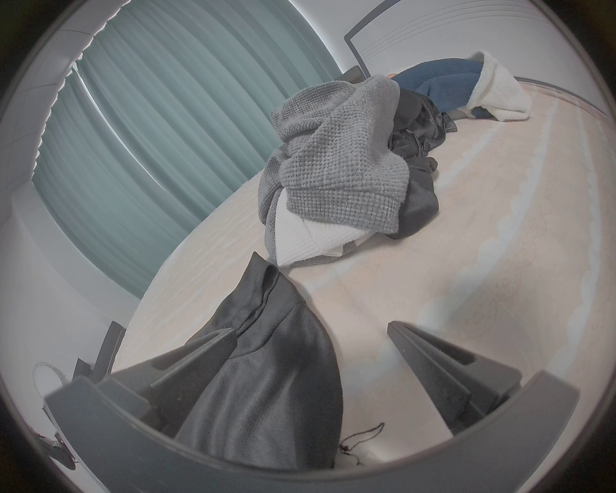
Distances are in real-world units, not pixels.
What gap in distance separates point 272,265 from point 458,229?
0.518 feet

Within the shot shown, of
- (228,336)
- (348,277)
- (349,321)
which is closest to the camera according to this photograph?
(228,336)

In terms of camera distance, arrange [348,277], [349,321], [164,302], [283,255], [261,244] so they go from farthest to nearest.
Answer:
[164,302] → [261,244] → [283,255] → [348,277] → [349,321]

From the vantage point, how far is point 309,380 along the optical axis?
79 millimetres

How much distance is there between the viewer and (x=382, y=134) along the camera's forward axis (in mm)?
120

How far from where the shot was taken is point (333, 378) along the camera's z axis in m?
0.08

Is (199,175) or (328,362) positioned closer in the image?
(328,362)

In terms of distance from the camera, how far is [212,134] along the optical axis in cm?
98.2

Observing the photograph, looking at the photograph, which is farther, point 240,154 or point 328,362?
point 240,154

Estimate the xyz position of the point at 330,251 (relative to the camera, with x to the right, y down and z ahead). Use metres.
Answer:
(0.018, 0.003, 0.128)

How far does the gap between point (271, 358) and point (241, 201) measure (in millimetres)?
563

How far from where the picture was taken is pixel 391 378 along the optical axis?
2.65 inches

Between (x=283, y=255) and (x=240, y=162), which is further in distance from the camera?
(x=240, y=162)

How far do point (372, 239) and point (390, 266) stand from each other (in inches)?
1.30

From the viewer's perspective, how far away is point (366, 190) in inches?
3.55

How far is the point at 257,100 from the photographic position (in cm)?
93.5

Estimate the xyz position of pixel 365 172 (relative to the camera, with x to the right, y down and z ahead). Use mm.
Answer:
(33, -43, 89)

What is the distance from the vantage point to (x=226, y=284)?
0.750 feet

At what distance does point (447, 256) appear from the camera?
3.54 inches

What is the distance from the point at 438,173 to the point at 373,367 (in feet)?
0.61

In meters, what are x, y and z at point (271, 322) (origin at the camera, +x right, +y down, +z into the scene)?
(-0.028, 0.059, 0.122)

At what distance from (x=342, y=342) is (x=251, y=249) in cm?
20.3

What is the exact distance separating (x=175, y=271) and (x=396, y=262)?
692 mm
